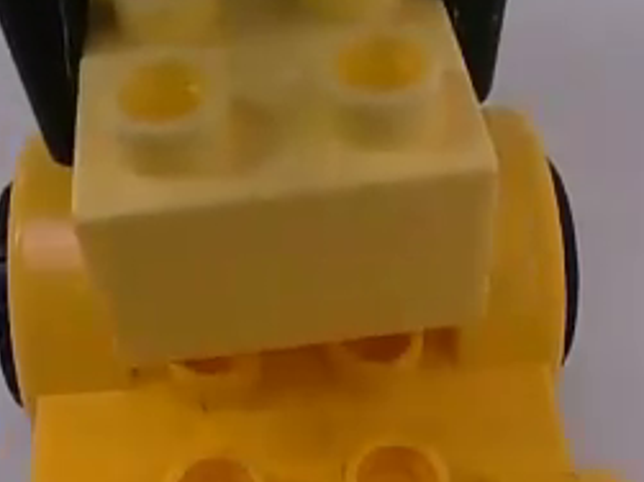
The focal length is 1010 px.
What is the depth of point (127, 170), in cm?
7.9
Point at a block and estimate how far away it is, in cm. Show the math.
Location: (286, 152)
Edge pixels: (76, 163), (481, 113)
Apparent size = sqrt((481 - 76)^2 + (163 - 113)^2) = 408 px
Real size: about 3.2 cm
Distance = focal length * real size / apparent size = 1010 * 3.2 / 408 = 7.9 cm
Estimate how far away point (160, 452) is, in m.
0.097
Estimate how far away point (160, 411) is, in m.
0.099
